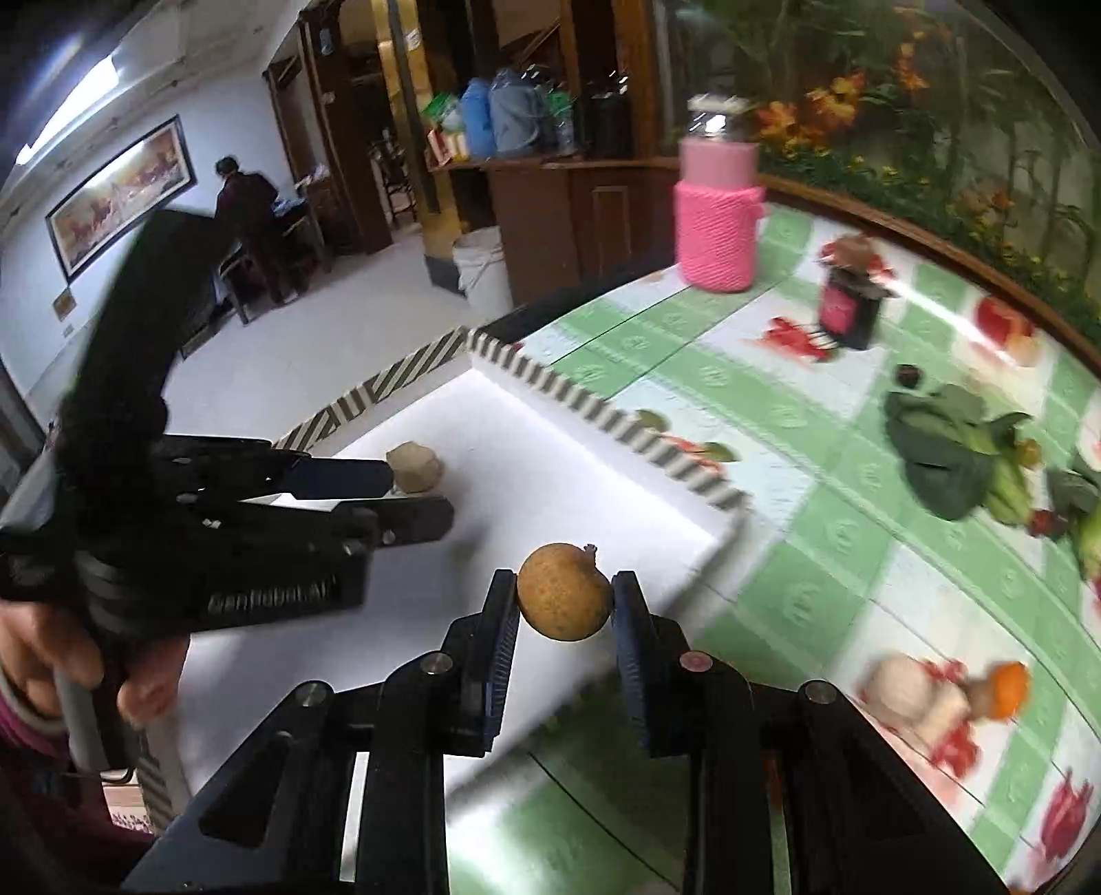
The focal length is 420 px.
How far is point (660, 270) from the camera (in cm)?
38.8
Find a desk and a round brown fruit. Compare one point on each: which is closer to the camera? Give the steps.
Desk: pixel (792, 441), depth ~ 22.7 cm
Round brown fruit: pixel (565, 601), depth ~ 10.7 cm
Compare the depths: 10.7 < 22.7
Answer: round brown fruit
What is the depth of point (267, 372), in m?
1.902
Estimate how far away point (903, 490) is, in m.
0.193
